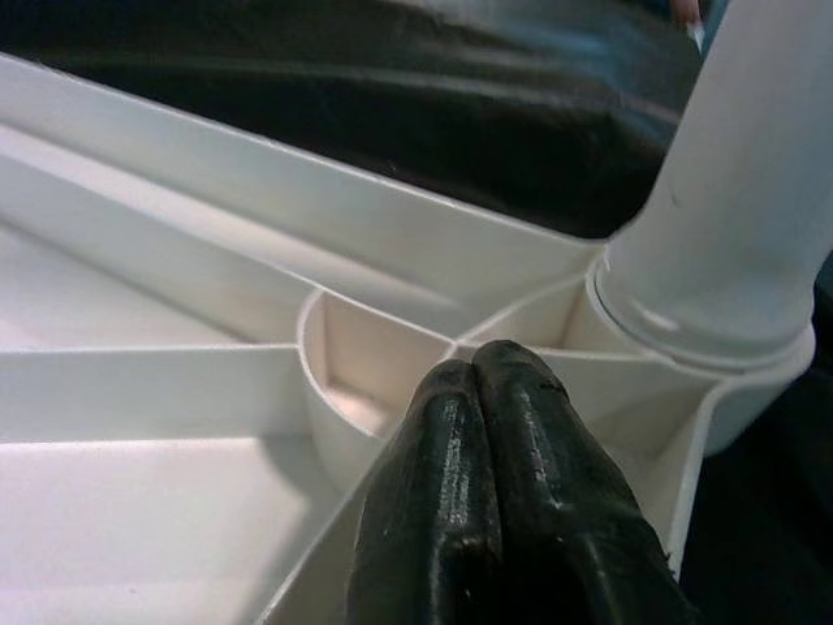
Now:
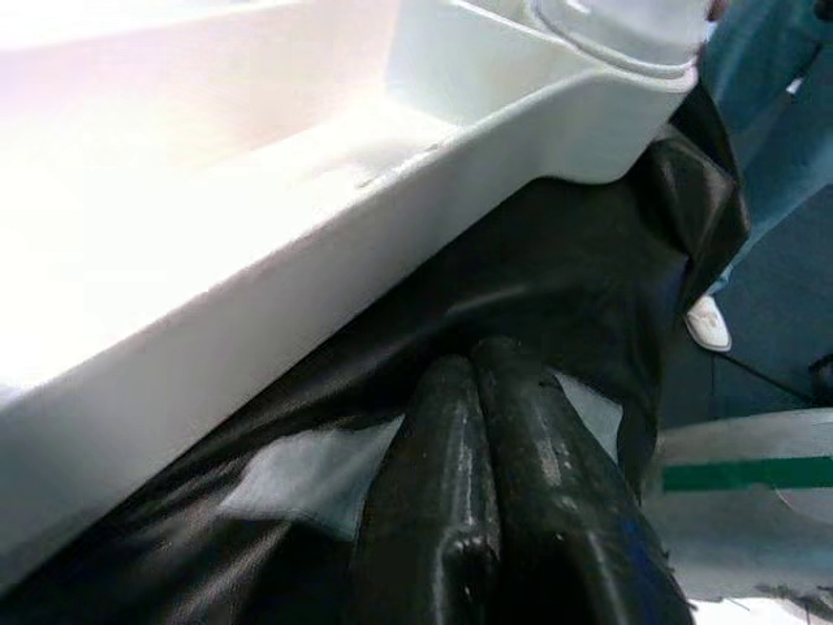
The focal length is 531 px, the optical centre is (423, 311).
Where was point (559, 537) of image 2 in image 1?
on the gripper
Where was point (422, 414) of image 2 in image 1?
on the gripper
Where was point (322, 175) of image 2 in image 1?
hidden
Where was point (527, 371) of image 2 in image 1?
on the gripper
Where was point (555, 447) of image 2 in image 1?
on the gripper
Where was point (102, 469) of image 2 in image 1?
out of view
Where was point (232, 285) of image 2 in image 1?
moved
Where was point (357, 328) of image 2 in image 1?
out of view
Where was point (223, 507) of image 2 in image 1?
out of view
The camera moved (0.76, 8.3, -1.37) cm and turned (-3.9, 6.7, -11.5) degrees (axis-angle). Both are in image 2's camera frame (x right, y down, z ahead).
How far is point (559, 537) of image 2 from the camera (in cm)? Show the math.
In image 1: it moves with the camera, so can't triangulate
Estimated depth: about 5.2 cm
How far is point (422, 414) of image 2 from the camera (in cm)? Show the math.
In image 1: it moves with the camera, so can't triangulate
Estimated depth: about 6.9 cm
